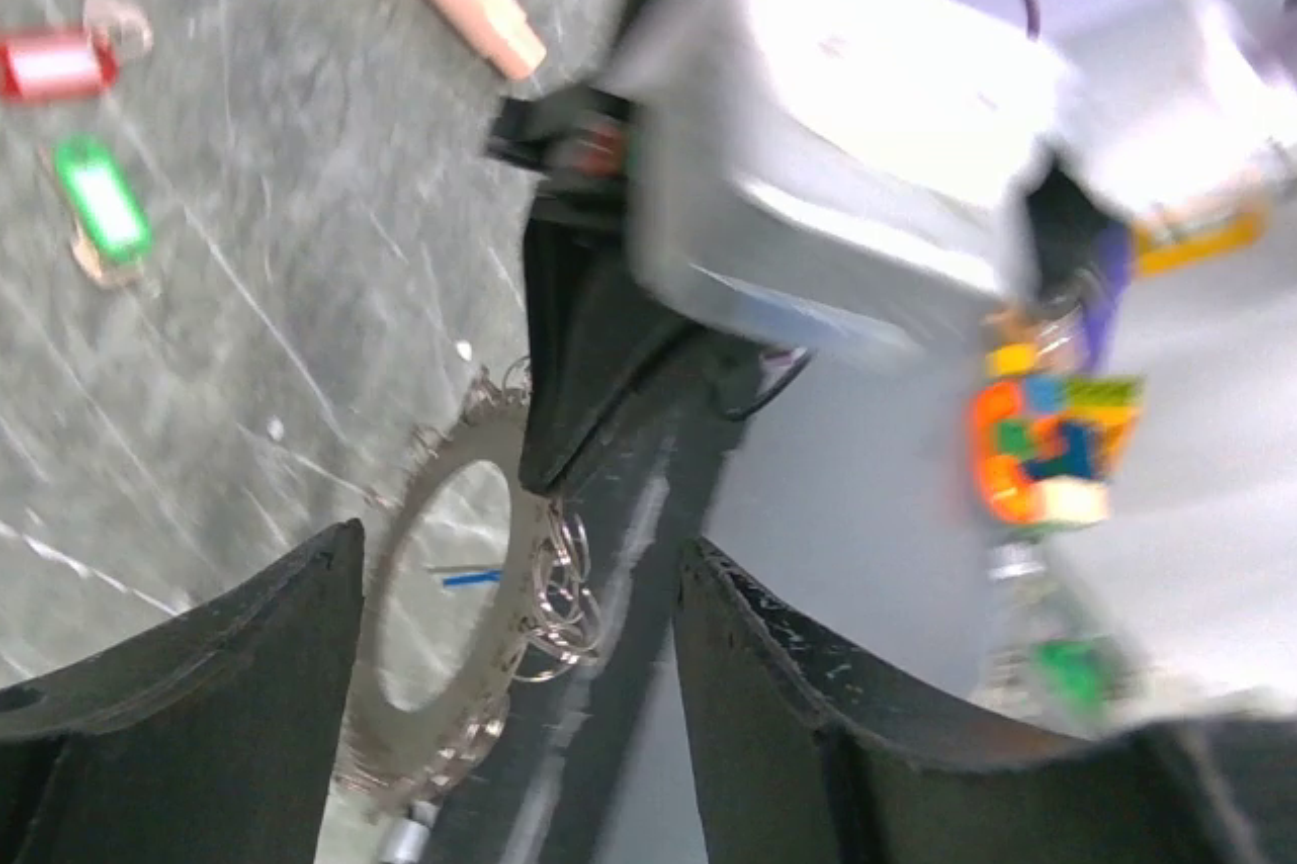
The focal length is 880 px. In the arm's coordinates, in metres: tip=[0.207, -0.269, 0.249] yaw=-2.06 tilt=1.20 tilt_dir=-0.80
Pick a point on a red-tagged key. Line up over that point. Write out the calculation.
Red-tagged key: pixel (41, 65)
Where the gripper would land: (148, 586)
Offset right in the picture: about -0.061 m
Offset up in the picture: about 0.189 m
Picture right, in the arm's axes = (cos(yaw), sin(yaw)) = (cos(-2.06), sin(-2.06)) = (-0.470, -0.883)
Picture up, in the arm's axes = (-sin(yaw), cos(yaw)) = (0.883, -0.470)
Move = offset right * picture right + offset up * picture up = -0.061 * (-0.470, -0.883) + 0.189 * (0.883, -0.470) = (0.196, -0.035) m
New position = tip + move = (0.207, -0.269) + (0.196, -0.035) = (0.403, -0.304) m
Length of the move = sqrt(0.196^2 + (-0.035)^2) = 0.199 m
Lined up to begin with (within 0.02 m)? 0.199 >= 0.02, so no
